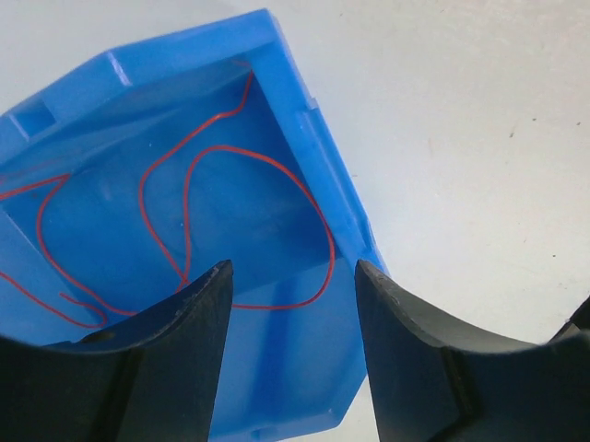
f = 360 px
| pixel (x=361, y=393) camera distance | 285 mm |
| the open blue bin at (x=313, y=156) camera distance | 157 mm |
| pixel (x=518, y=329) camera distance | 249 mm |
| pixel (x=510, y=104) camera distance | 191 mm |
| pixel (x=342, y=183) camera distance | 170 mm |
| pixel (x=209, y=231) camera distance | 237 mm |
